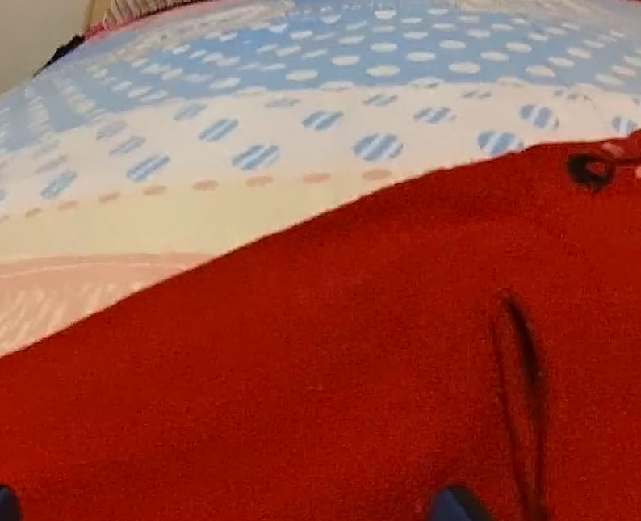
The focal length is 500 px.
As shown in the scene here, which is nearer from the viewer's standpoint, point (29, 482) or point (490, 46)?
point (29, 482)

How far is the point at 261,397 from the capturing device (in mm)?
148

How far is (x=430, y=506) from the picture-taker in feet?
0.350

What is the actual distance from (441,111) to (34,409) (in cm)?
30.0

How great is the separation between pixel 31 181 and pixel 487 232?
336 mm

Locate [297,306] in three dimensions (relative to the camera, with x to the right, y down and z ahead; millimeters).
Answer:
(-8, 17, 179)

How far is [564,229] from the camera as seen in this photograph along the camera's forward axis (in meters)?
0.197

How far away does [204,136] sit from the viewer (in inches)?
13.35

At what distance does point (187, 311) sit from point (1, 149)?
438 millimetres

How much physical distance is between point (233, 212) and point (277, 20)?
0.571 m

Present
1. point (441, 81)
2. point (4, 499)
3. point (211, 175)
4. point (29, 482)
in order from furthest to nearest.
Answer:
1. point (441, 81)
2. point (211, 175)
3. point (29, 482)
4. point (4, 499)

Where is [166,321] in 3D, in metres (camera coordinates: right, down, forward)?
(-0.059, 0.023, 0.184)

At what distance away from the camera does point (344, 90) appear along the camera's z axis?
1.266 ft

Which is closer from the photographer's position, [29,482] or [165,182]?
[29,482]

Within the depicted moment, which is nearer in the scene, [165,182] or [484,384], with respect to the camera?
[484,384]

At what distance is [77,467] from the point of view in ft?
0.438

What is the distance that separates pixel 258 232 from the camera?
235mm

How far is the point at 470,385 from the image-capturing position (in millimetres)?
139

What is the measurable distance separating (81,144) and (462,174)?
1.031ft

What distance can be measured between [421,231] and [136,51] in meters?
0.759

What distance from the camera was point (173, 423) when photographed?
144 mm

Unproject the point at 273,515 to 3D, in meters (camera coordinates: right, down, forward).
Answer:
(-0.011, 0.066, 0.117)

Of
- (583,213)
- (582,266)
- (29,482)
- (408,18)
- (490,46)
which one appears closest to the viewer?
(29,482)
